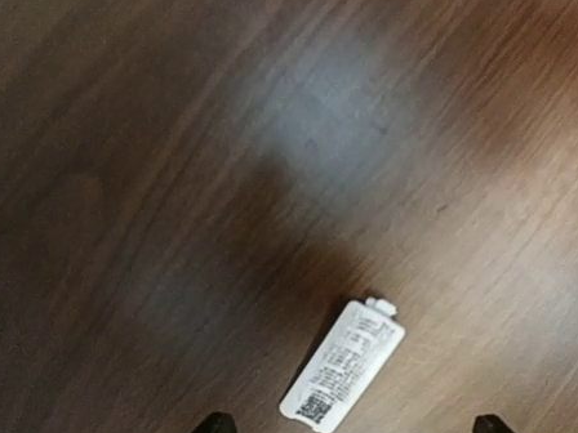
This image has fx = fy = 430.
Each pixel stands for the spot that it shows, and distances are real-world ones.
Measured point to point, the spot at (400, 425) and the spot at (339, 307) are 5.8 centimeters apart.
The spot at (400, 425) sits 16.0 centimeters from the camera.
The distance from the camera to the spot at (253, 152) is 15.9 centimeters.
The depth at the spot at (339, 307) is 15.9 centimeters.
